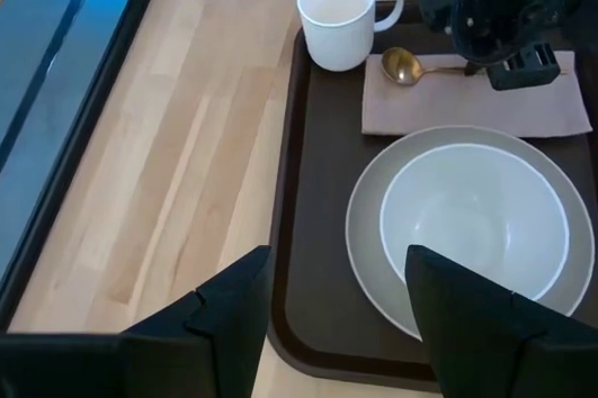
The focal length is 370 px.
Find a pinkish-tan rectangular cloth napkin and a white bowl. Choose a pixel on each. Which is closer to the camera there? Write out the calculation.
Pinkish-tan rectangular cloth napkin: pixel (540, 111), depth ≈ 40.5 cm
White bowl: pixel (472, 205), depth ≈ 36.7 cm
Depths: 36.7 < 40.5
Closer: white bowl
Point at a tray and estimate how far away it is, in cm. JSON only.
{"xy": [332, 336], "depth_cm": 37.3}
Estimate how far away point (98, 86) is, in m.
0.52
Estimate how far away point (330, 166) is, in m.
0.43
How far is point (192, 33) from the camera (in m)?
0.54
